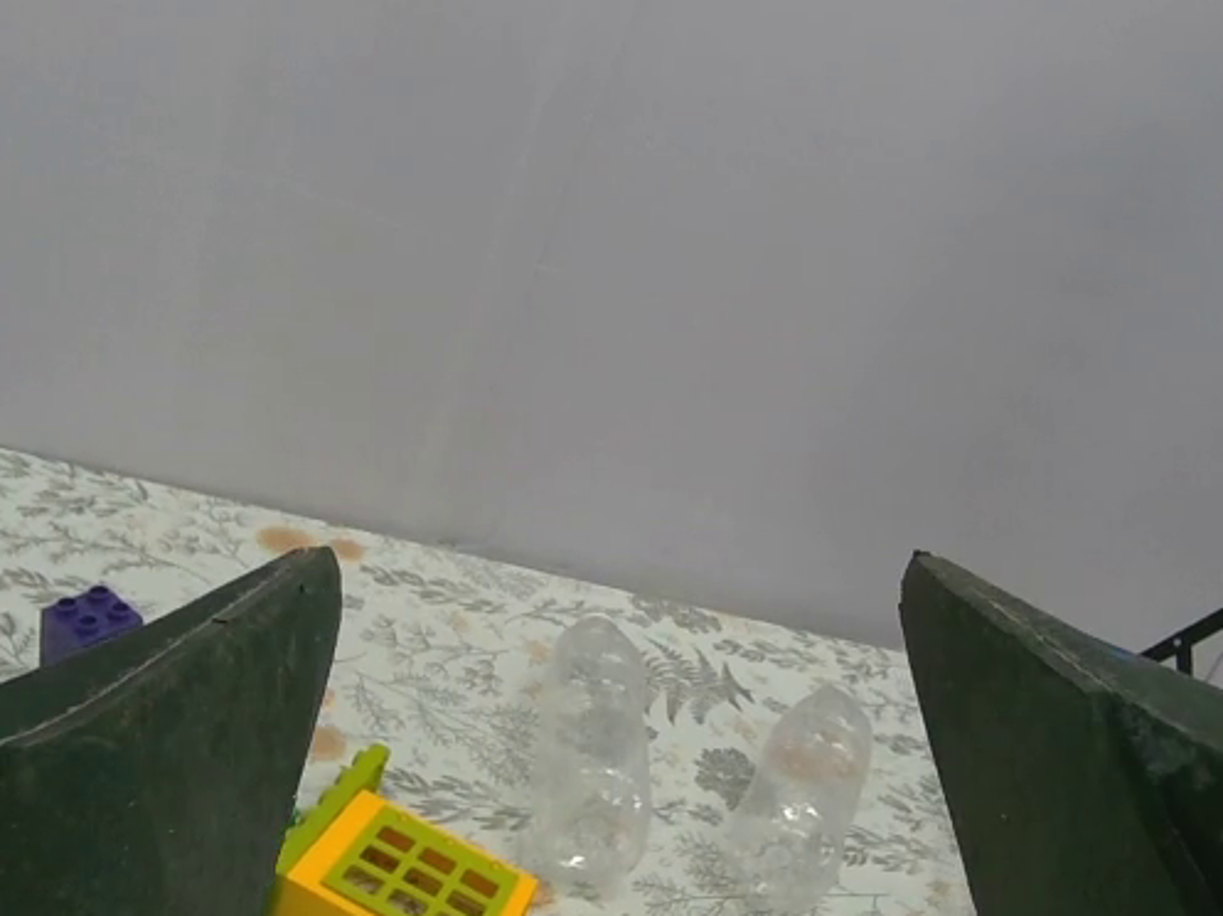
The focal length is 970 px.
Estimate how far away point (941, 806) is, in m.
0.675
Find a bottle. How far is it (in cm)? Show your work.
Pixel: (788, 826)
Edge pixels: (755, 776), (851, 821)
Size in pixels = √((851 - 755)² + (821 - 776)²) = 106 px
Real size ≈ 6.7 cm
Depth = focal length · real size / size in pixels = 970 · 6.7 / 106 = 61.3 cm
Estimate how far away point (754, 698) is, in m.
0.717
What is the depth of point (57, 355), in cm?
65.3
